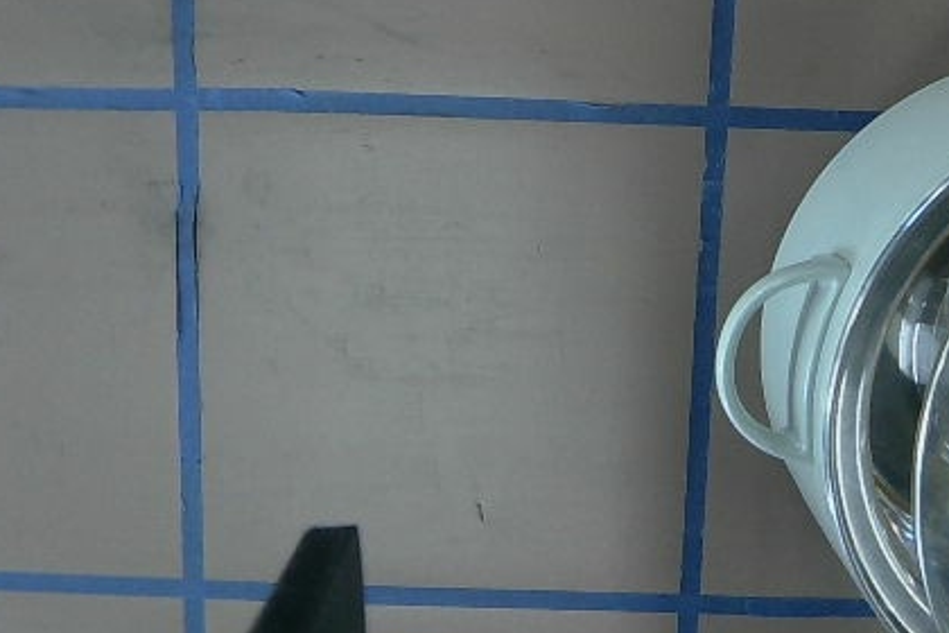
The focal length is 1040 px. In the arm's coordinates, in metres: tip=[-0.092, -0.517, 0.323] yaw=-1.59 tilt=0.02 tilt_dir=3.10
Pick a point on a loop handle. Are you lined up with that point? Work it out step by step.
Loop handle: pixel (767, 349)
Where the gripper would land: (619, 205)
Gap right in the picture: about 0.060 m
Gap up in the picture: about -0.051 m
Picture right, in the arm's axes = (cos(yaw), sin(yaw)) = (cos(-1.59), sin(-1.59)) = (-0.019, -1.000)
Picture up, in the arm's axes = (-sin(yaw), cos(yaw)) = (1.000, -0.019)
Move = gap right * picture right + gap up * picture up = 0.060 * (-0.019, -1.000) + (-0.051) * (1.000, -0.019) = (-0.052, -0.059) m
New position = tip + move = (-0.092, -0.517) + (-0.052, -0.059) = (-0.144, -0.576) m
Length of the move = sqrt((-0.052)^2 + (-0.059)^2) = 0.079 m
Lined up (within 0.02 m)? 0.079 >= 0.02, so no
